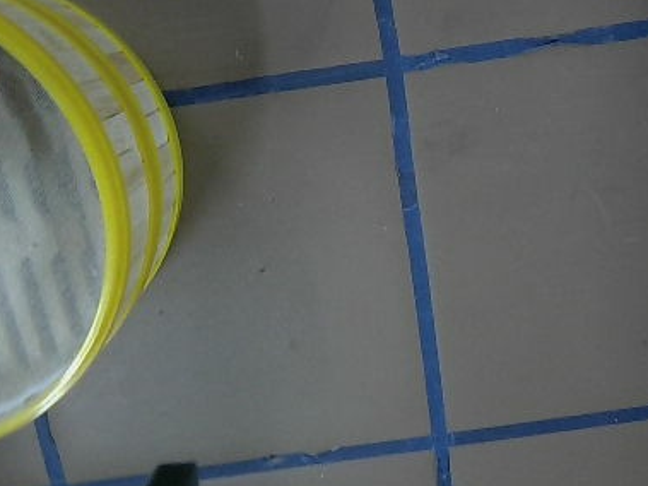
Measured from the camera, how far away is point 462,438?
1.664ft

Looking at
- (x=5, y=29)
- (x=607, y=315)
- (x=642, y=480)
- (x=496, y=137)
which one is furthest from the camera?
(x=642, y=480)

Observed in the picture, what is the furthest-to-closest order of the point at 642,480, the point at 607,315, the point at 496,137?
the point at 642,480 → the point at 607,315 → the point at 496,137

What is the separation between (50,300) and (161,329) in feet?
0.35

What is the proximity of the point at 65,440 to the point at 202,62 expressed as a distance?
254 mm

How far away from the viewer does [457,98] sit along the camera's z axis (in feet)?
1.45

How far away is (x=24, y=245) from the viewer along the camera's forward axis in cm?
39.1

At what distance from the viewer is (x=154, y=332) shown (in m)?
0.49

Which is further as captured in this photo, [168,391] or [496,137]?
[168,391]

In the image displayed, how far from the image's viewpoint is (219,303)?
488mm

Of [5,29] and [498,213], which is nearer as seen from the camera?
[5,29]

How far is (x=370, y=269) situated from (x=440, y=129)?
0.308ft

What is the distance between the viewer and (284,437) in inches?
20.16

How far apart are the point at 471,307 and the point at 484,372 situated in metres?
0.04

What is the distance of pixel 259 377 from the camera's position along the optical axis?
50.1 centimetres

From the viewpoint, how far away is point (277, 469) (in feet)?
1.70

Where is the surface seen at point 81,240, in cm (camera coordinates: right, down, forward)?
(-11.5, -0.2, 38.9)

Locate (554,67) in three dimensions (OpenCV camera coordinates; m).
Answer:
(0.129, -0.098, 0.432)

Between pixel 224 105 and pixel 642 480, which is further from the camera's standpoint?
pixel 642 480

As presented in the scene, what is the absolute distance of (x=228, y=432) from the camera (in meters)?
0.51

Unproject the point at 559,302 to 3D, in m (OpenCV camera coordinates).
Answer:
(0.142, 0.036, 0.476)

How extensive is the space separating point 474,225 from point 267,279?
12.7 centimetres

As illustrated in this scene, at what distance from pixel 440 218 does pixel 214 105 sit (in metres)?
0.15
